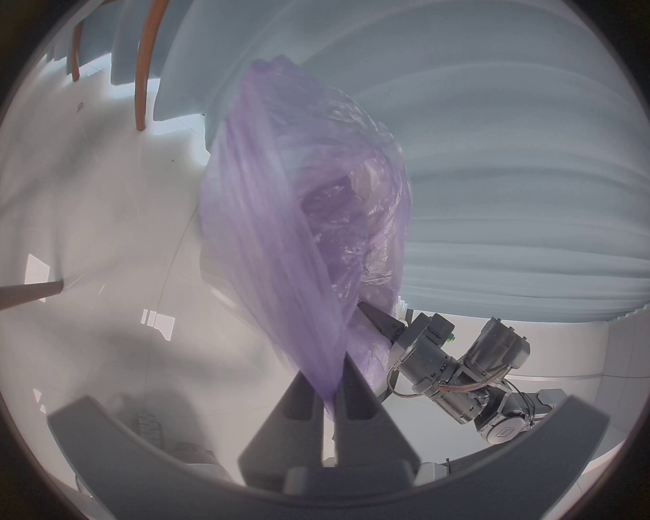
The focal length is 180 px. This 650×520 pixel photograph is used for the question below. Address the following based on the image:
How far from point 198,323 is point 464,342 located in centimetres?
225.1

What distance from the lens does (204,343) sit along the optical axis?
1.449 feet

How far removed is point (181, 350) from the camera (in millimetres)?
386

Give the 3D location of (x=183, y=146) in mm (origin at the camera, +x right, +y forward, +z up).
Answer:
(-381, 333, 308)

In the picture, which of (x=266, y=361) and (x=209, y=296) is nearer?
(x=209, y=296)

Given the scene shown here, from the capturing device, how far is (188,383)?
385 mm

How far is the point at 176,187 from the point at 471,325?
241.3 cm

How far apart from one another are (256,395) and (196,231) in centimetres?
63.6

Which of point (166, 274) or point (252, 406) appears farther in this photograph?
point (252, 406)

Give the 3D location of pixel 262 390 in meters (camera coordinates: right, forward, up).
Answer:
(-0.256, 0.583, -0.520)

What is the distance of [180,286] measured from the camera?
14.74 inches

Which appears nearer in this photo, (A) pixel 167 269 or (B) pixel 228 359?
(A) pixel 167 269

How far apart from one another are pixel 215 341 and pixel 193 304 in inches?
5.81

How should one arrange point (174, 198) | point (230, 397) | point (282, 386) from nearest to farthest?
point (174, 198), point (230, 397), point (282, 386)

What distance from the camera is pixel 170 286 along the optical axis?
353 mm

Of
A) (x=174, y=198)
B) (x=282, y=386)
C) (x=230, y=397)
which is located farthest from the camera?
(x=282, y=386)

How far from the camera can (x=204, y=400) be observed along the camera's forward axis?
412 millimetres

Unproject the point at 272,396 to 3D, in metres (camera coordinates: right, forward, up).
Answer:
(-0.232, 0.619, -0.576)

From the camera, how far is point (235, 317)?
20.24 inches

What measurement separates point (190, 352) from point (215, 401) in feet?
0.689

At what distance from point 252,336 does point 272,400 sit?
343 mm

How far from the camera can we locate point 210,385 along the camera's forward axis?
437mm

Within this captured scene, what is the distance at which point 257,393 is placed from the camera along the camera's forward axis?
56.5cm
